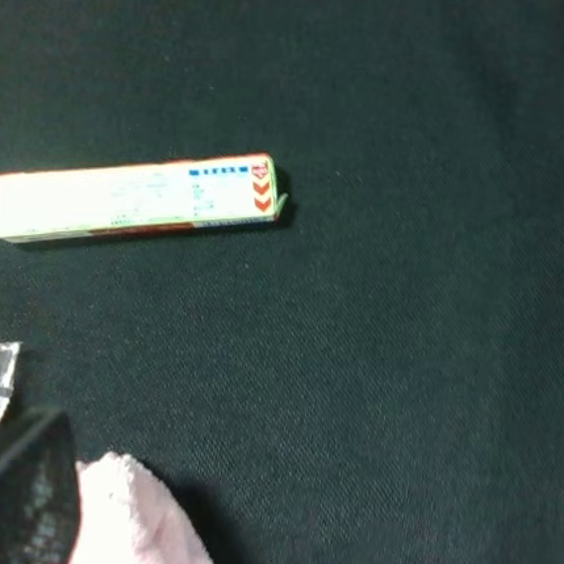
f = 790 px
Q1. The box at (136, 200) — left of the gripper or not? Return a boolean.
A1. true

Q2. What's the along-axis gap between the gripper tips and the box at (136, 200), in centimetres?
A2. 25.4 centimetres ahead.

